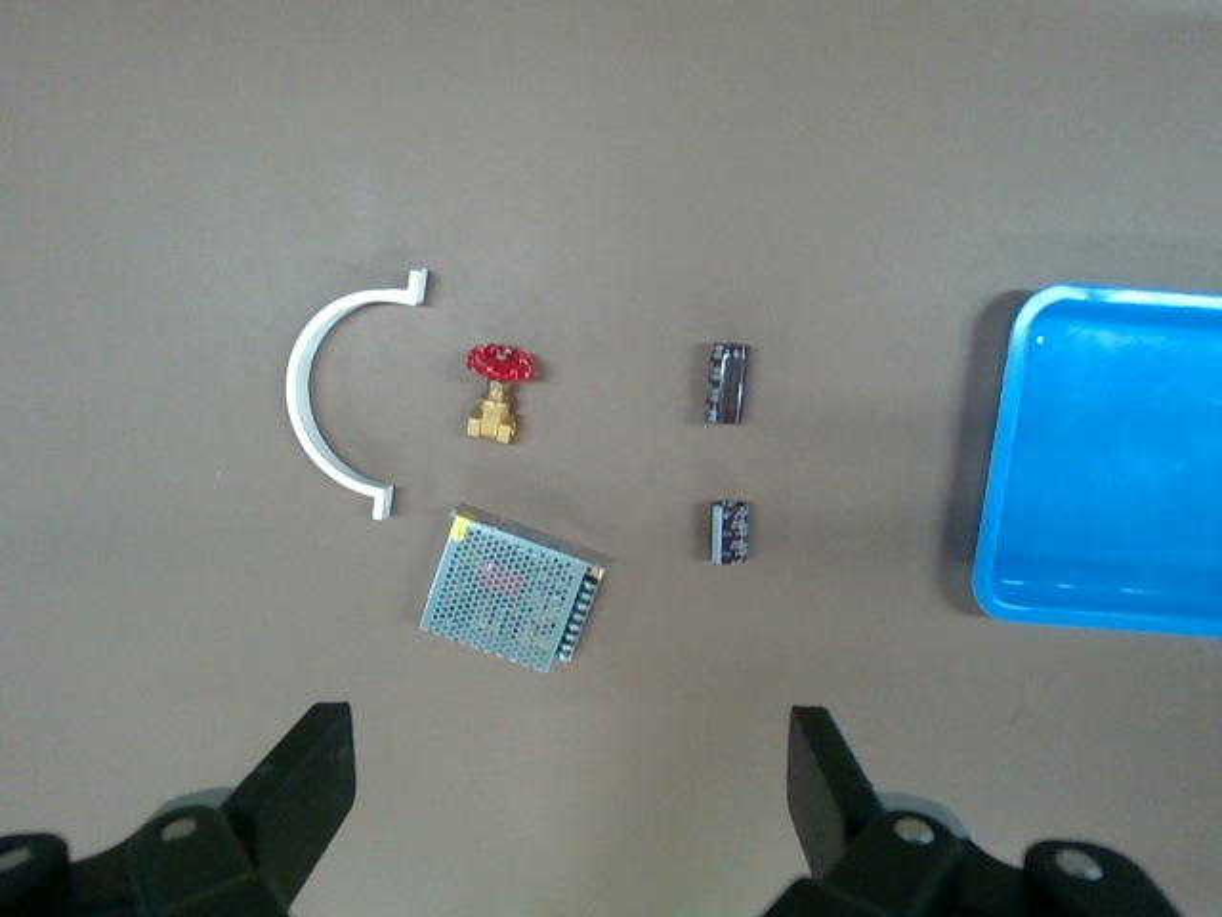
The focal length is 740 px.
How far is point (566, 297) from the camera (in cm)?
58.4
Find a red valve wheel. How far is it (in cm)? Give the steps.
Pixel: (493, 362)
Endpoints: (466, 363), (533, 363)
Span in the image = 533 - 466 = 67 px
Real span: about 5.0 cm
Distance = focal length * real span / span in the image = 740 * 5.0 / 67 = 55.2 cm
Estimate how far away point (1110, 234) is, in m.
0.567
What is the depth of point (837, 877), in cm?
9.2
